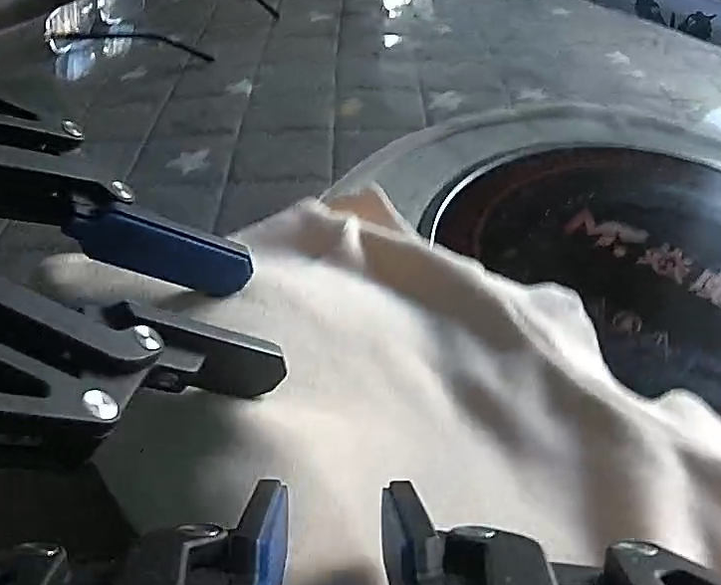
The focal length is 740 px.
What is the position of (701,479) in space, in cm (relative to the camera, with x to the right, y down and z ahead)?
(9.6, 5.1, 18.7)

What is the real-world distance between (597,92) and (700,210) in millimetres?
142

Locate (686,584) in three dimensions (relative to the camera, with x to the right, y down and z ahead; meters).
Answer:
(0.040, 0.035, 0.078)

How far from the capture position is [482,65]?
0.49 m

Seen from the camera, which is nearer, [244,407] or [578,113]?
[244,407]

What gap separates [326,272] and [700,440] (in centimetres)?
14.1

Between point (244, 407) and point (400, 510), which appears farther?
point (244, 407)

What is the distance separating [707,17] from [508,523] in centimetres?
164.6

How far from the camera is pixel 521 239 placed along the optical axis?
1.075ft

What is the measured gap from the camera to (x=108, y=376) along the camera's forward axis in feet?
0.51

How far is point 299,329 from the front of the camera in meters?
0.23

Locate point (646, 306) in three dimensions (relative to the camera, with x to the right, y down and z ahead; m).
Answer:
(0.119, 0.005, 0.293)

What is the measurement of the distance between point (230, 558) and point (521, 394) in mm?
147

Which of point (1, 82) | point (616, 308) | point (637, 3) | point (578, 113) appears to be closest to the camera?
point (616, 308)

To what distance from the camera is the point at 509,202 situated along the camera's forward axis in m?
0.35

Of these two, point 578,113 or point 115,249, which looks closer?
point 115,249

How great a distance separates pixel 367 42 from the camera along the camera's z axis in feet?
1.71

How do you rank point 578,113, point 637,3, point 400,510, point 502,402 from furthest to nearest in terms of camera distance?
1. point 637,3
2. point 578,113
3. point 502,402
4. point 400,510

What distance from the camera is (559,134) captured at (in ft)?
1.34

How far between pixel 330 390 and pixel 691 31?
1.57 metres

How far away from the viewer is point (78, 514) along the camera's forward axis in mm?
209

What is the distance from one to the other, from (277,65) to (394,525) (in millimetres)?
422

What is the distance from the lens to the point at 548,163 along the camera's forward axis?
0.38m
